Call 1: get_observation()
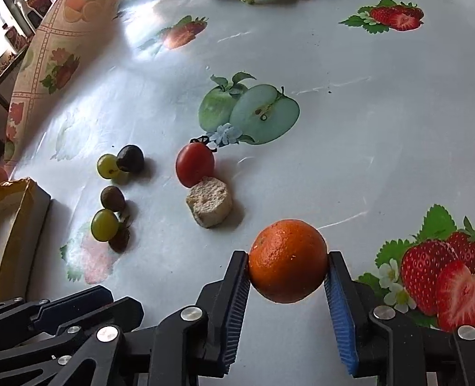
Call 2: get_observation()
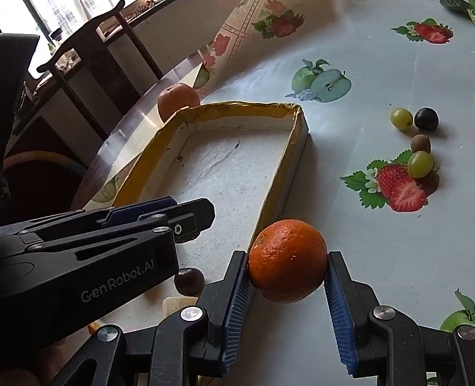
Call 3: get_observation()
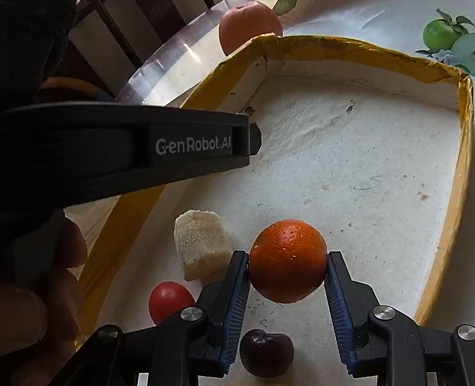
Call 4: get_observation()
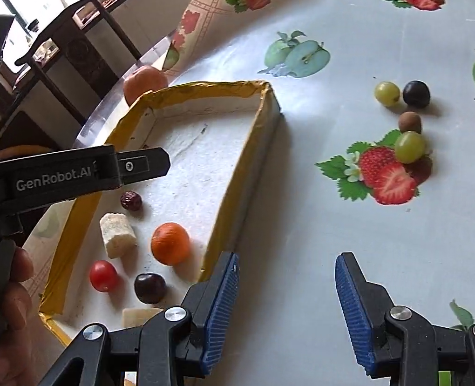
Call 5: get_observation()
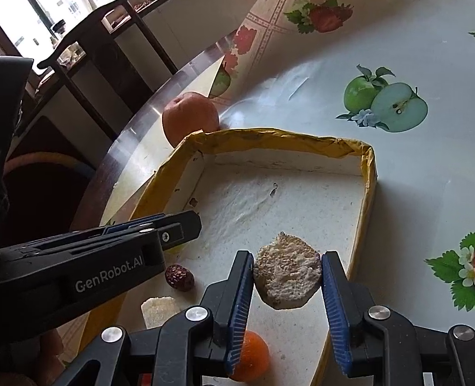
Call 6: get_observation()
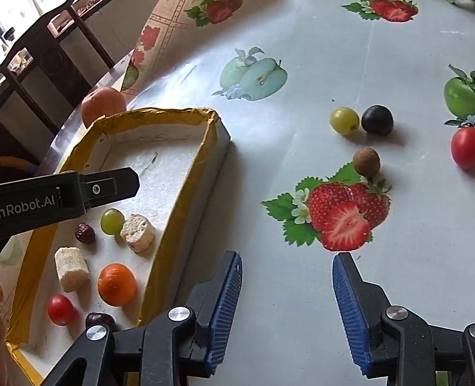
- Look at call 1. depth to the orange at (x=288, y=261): 10 cm
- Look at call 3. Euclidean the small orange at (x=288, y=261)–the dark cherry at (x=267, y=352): 6 cm
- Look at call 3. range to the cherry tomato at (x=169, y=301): 16 cm
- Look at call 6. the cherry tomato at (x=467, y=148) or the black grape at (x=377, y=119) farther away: the black grape
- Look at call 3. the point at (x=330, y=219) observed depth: 17 cm
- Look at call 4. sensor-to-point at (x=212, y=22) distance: 42 cm
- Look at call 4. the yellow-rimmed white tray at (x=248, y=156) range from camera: 23 cm
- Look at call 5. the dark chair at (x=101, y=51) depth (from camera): 92 cm
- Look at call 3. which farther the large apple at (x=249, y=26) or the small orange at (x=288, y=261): the large apple
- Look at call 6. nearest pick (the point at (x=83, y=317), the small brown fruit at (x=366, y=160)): the small brown fruit at (x=366, y=160)
